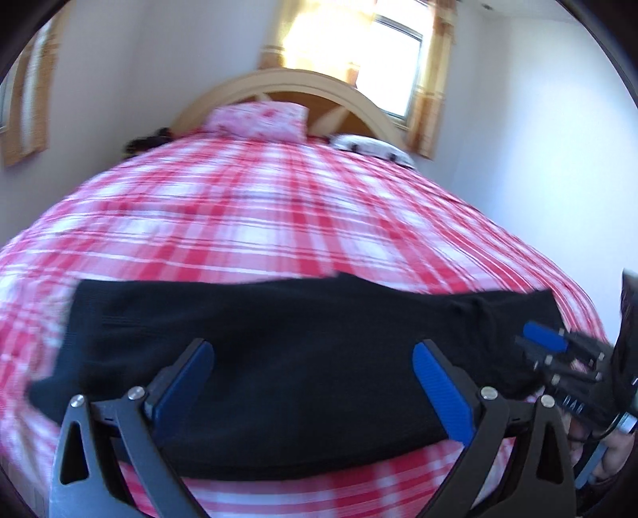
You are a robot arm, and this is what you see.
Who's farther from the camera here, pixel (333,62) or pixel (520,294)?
pixel (333,62)

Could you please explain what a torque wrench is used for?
A torque wrench is used to tighten a nut or bolt to a specific torque.

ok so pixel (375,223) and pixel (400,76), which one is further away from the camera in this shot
pixel (400,76)

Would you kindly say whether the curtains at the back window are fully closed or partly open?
Partly open

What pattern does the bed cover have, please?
A plaid pattern

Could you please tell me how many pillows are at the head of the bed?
Two pillows

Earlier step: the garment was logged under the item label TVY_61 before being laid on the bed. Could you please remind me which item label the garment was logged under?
The garment was logged under the item label TVY_61.

